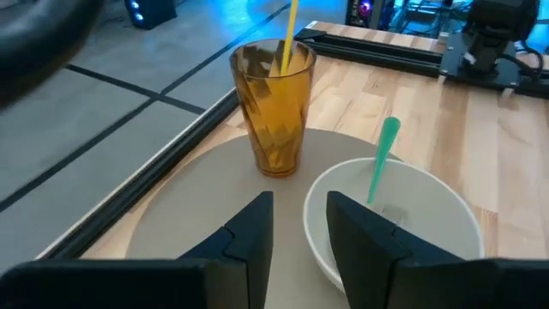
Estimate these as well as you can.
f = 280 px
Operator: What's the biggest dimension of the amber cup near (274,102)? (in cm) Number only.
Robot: 16.0
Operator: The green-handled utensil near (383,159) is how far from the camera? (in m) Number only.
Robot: 0.297
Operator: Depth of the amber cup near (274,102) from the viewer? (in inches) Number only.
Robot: 11.1
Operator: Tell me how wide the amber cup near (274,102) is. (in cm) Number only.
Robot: 7.5
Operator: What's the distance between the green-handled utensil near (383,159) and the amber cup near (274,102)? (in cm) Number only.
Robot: 13.1
